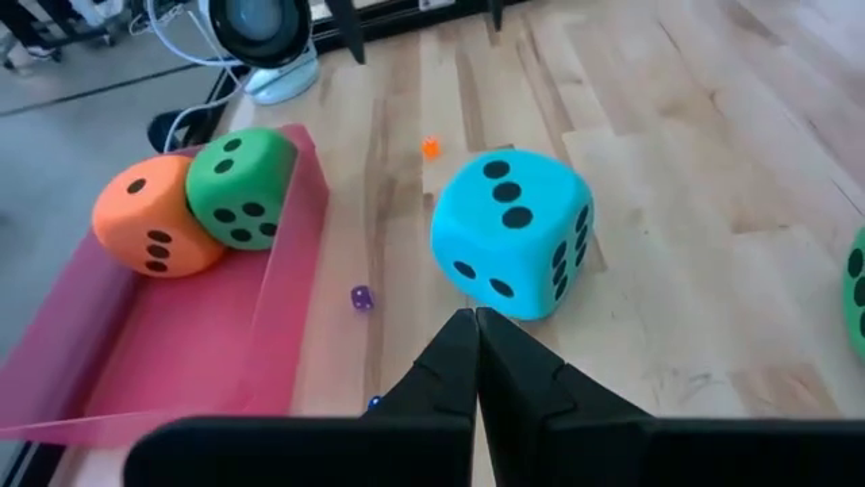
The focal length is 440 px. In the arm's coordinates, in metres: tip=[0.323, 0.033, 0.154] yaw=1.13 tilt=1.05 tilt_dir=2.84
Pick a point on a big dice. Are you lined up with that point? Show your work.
Big dice: at (515, 215)
Where the gripper would land if lowered straight down: (530, 475)
Offset right in the image ≈ 0.014 m, after correcting for the viewing angle (in raw pixels, the point is left of the landing spot)
Offset up in the image ≈ 0.116 m
Image right, in the arm's axes = (cos(yaw), sin(yaw)) = (cos(1.13), sin(1.13)) = (0.427, 0.904)
Image up, in the arm's axes = (-sin(yaw), cos(yaw)) = (-0.904, 0.427)
Move = offset right × image right + offset up × image up = 0.014 × (0.427, 0.904) + 0.116 × (-0.904, 0.427) = (-0.099, 0.062) m
Target = tip + move = (0.323, 0.033) + (-0.099, 0.062) = (0.224, 0.095) m
Length of the move = √((-0.099)² + 0.062²) = 0.117 m
Lined up (within 0.02 m)? 0.117 ≥ 0.02, so no
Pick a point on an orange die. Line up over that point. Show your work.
Orange die: at (149, 230)
Where the gripper would land if lowered straight down: (530, 475)
Offset right in the image ≈ -0.271 m
Offset up in the image ≈ 0.176 m
Image right, in the arm's axes = (cos(yaw), sin(yaw)) = (cos(1.13), sin(1.13)) = (0.427, 0.904)
Image up, in the arm's axes = (-sin(yaw), cos(yaw)) = (-0.904, 0.427)
Move = offset right × image right + offset up × image up = -0.271 × (0.427, 0.904) + 0.176 × (-0.904, 0.427) = (-0.275, -0.170) m
Target = tip + move = (0.323, 0.033) + (-0.275, -0.170) = (0.048, -0.137) m
Length of the move = √((-0.275)² + (-0.170)²) = 0.323 m
Already lined up (within 0.02 m)? 0.323 ≥ 0.02, so no
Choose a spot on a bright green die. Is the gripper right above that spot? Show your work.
Bright green die: at (238, 176)
Where the gripper would land if lowered straight down: (530, 475)
Offset right in the image ≈ -0.188 m
Offset up in the image ≈ 0.201 m
Image right, in the arm's axes = (cos(yaw), sin(yaw)) = (cos(1.13), sin(1.13)) = (0.427, 0.904)
Image up, in the arm's axes = (-sin(yaw), cos(yaw)) = (-0.904, 0.427)
Move = offset right × image right + offset up × image up = -0.188 × (0.427, 0.904) + 0.201 × (-0.904, 0.427) = (-0.262, -0.084) m
Target = tip + move = (0.323, 0.033) + (-0.262, -0.084) = (0.061, -0.051) m
Length of the move = √((-0.262)² + (-0.084)²) = 0.275 m
Lined up (within 0.02 m)? 0.275 ≥ 0.02, so no
